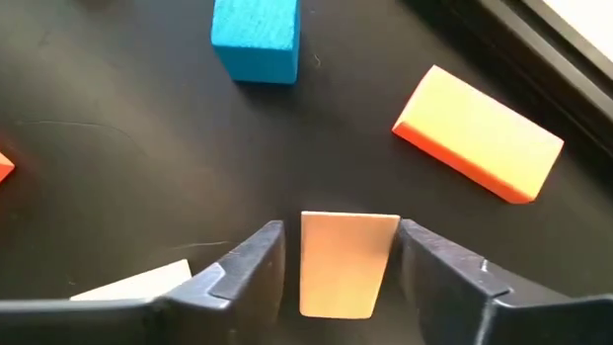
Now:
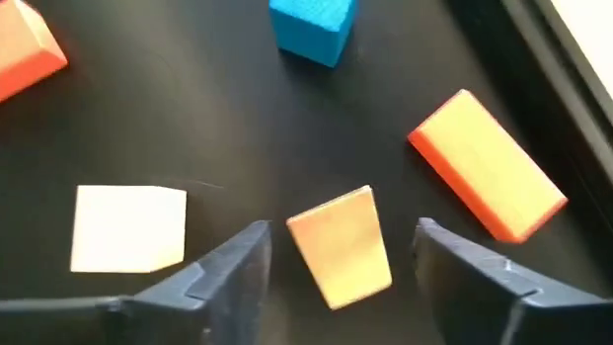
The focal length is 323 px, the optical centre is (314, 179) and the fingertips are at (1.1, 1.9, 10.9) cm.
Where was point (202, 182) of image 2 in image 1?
[199, 242]
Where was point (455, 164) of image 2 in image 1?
[445, 142]
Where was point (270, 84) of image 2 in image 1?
[236, 119]
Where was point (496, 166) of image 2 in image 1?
[487, 132]
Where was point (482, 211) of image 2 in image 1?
[485, 178]
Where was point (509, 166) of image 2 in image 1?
[500, 128]
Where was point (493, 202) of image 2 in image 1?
[493, 168]
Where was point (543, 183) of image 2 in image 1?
[539, 136]
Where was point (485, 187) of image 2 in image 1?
[481, 156]
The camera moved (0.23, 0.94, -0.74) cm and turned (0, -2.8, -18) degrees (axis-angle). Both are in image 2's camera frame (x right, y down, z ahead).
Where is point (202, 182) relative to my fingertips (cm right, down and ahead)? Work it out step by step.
Match in image 1: (199, 242)
Lens distortion: small
With the camera's turn undone = (199, 242) rotated by (0, 2.8, 18) degrees = (203, 205)
Shift in y = 205 − 182 = 23 px
Pixels from centre = 205 − 179 = 26 px
Depth = (focal length × move down − pixels from centre × move ahead) ÷ shift = (323 × 0.94 − 26 × (-0.74)) ÷ 23 = (303.62 − (-19.24)) ÷ 23 = 322.86 ÷ 23 = 14.0 cm
Right of the camera = (x − centre x) × depth ÷ focal length = (202 − 314) × 14.0 ÷ 323 = -4.9 cm
Down from the camera = (y − centre y) × depth ÷ focal length = (182 − 179) × 14.0 ÷ 323 = 0.1 cm
Offset = (right, down, depth) − fingertips = (-4.9, 0.1, 14.0) − (1.1, 1.9, 10.9) = (-6.0, -1.8, 3.1) cm
Between the fingers? no
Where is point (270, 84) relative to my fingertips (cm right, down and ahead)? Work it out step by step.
Match in image 1: (236, 119)
Lens distortion: small
With the camera's turn undone = (236, 119) rotated by (0, 2.8, 18) degrees = (274, 101)
Shift in y = 101 − 84 = 17 px
Pixels from centre = 101 − 179 = -78 px
Depth = (focal length × move down − pixels from centre × move ahead) ÷ shift = (323 × 0.94 − (-78) × (-0.74)) ÷ 17 = (303.62 − 57.72) ÷ 17 = 245.9 ÷ 17 = 14.5 cm
Right of the camera = (x − centre x) × depth ÷ focal length = (270 − 314) × 14.5 ÷ 323 = -2.0 cm
Down from the camera = (y − centre y) × depth ÷ focal length = (84 − 179) × 14.5 ÷ 323 = -4.3 cm
Offset = (right, down, depth) − fingertips = (-2.0, -4.3, 14.5) − (1.1, 1.9, 10.9) = (-3.1, -6.2, 3.6) cm
Between the fingers? no
